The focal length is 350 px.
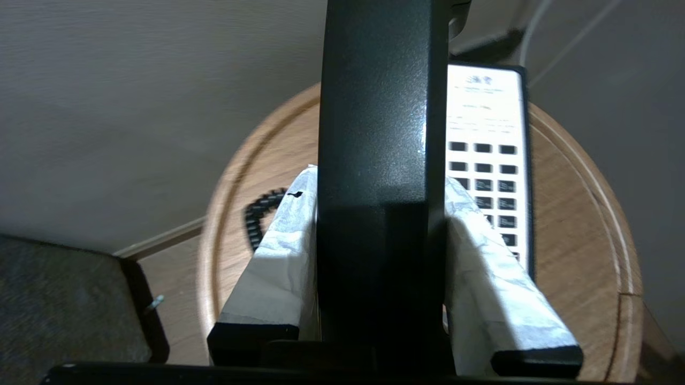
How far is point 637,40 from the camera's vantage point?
2.159 ft

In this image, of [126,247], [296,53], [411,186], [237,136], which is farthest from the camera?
[126,247]

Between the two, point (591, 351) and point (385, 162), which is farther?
point (591, 351)

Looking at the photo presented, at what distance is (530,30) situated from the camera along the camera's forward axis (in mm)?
639

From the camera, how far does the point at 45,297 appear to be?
51.8 cm

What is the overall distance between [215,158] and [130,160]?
132mm

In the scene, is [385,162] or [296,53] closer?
[385,162]

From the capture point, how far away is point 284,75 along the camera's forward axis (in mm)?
464

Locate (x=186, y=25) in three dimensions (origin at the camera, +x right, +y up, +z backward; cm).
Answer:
(-15.1, 16.9, -33.0)

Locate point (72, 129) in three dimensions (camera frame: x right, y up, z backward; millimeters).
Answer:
(-311, 82, -393)

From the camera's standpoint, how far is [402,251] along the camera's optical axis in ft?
0.342

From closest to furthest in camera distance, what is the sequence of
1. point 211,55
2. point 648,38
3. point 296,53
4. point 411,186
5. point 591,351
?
point 411,186 < point 591,351 < point 211,55 < point 296,53 < point 648,38

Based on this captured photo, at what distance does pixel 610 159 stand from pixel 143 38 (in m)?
0.964

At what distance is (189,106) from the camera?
0.440m

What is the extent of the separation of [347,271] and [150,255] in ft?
3.111

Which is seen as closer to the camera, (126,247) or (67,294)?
(67,294)

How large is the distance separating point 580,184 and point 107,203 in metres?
0.680

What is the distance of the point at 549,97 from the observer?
906mm

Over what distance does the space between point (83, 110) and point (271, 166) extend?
22.6 centimetres

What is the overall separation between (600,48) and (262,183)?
800mm

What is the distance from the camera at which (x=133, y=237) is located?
0.762m

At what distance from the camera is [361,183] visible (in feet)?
0.351

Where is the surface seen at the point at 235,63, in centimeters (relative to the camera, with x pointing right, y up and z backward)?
(-12.7, 16.1, -40.6)
